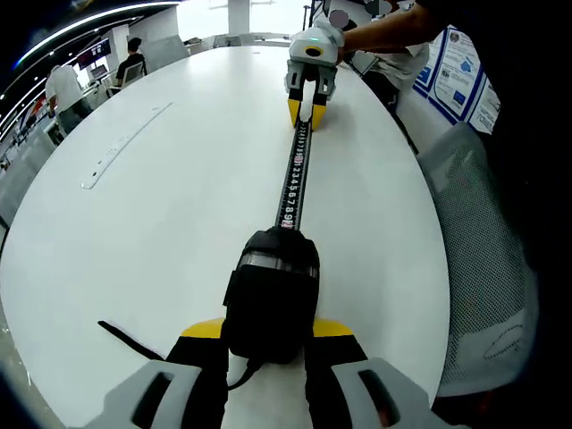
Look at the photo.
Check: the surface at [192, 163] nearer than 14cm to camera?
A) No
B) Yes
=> A
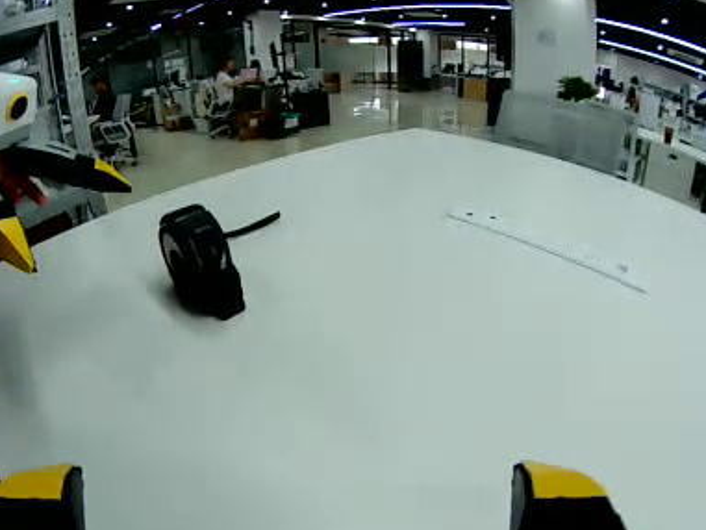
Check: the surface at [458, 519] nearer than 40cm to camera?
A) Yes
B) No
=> A
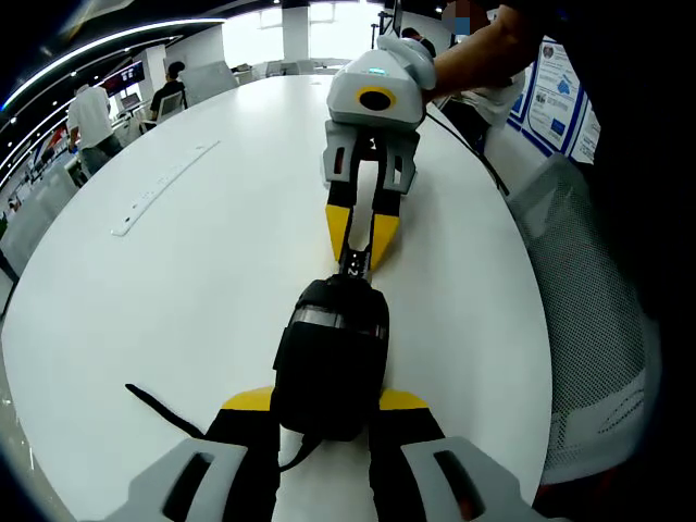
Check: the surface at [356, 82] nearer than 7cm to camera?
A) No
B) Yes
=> A
